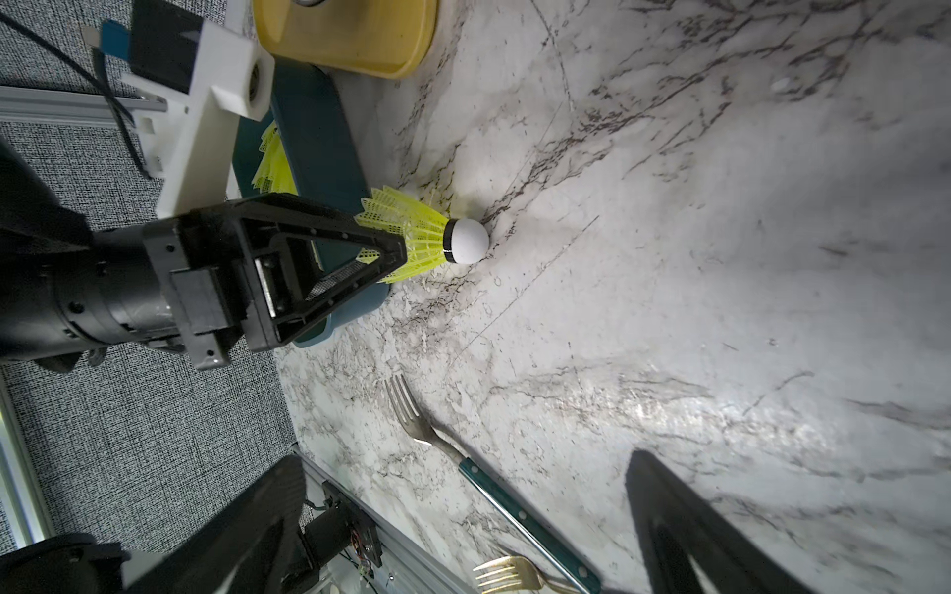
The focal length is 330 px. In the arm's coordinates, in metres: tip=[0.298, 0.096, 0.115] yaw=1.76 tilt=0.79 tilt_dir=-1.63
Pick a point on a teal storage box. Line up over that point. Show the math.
Teal storage box: at (318, 154)
Spot straight below the gripper: (615, 349)
Offset right in the image ≈ -0.233 m
Offset up in the image ≈ 0.096 m
Image right, in the arm's axes = (cos(yaw), sin(yaw)) = (cos(1.76), sin(1.76)) = (-0.188, 0.982)
Image up, in the arm's axes = (-sin(yaw), cos(yaw)) = (-0.982, -0.188)
Move = offset right · image right + offset up · image up = -0.233 · (-0.188, 0.982) + 0.096 · (-0.982, -0.188) = (-0.050, -0.247) m
Target = tip + move = (0.298, 0.096) + (-0.050, -0.247) = (0.248, -0.151) m
Distance to move = √((-0.050)² + (-0.247)²) = 0.252 m
Already lined up (within 0.02 m)? 0.252 ≥ 0.02, so no
